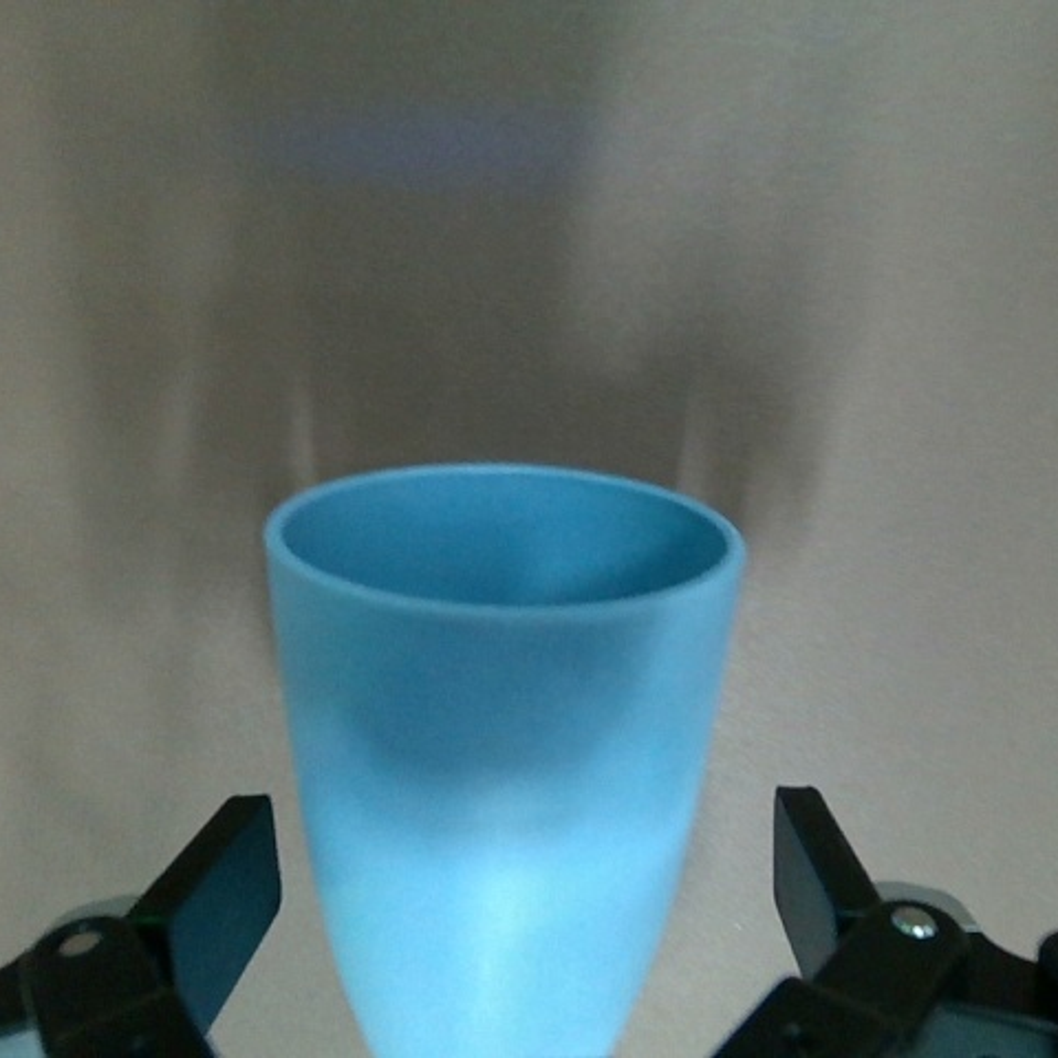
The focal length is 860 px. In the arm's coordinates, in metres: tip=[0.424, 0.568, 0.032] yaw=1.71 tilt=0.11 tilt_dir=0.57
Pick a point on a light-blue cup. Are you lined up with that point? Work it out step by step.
Light-blue cup: pixel (503, 633)
Spot straight below the gripper: (529, 842)
Offset right in the picture ~ -0.003 m
Offset up in the picture ~ 0.054 m
Picture right, in the arm's axes = (cos(yaw), sin(yaw)) = (cos(1.71), sin(1.71)) = (-0.139, 0.990)
Picture up, in the arm's axes = (-sin(yaw), cos(yaw)) = (-0.990, -0.139)
Move = offset right * picture right + offset up * picture up = -0.003 * (-0.139, 0.990) + 0.054 * (-0.990, -0.139) = (-0.053, -0.010) m
Goal = tip + move = (0.424, 0.568) + (-0.053, -0.010) = (0.371, 0.558) m
Length of the move = sqrt((-0.053)**2 + (-0.010)**2) = 0.054 m
Lined up (within 0.02 m)? 0.054 >= 0.02, so no
